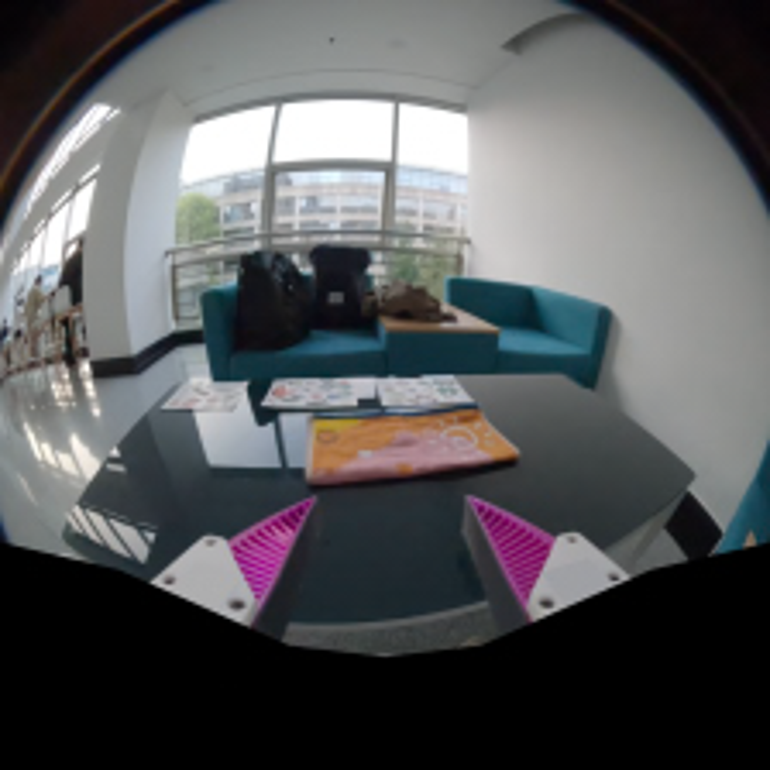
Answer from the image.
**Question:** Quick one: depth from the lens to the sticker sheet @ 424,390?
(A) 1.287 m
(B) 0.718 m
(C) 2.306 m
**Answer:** (B)

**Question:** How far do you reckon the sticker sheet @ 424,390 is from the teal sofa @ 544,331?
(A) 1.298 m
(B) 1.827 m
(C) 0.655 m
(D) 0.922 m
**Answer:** (A)

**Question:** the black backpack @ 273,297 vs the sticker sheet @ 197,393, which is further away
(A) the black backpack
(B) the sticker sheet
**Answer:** (A)

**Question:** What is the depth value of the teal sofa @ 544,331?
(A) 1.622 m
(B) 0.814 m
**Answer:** (A)

